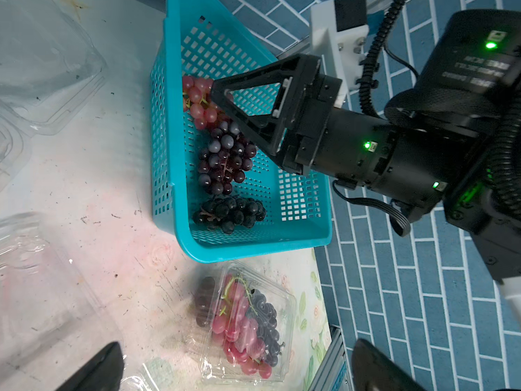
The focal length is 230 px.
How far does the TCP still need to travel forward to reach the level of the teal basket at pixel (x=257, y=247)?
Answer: Approximately 15.8 centimetres
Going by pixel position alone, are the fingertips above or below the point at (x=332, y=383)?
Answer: Above
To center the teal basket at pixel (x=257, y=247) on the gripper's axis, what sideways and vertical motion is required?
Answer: Right by 2.2 centimetres and down by 6.8 centimetres
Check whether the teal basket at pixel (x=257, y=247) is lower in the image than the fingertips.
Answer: No
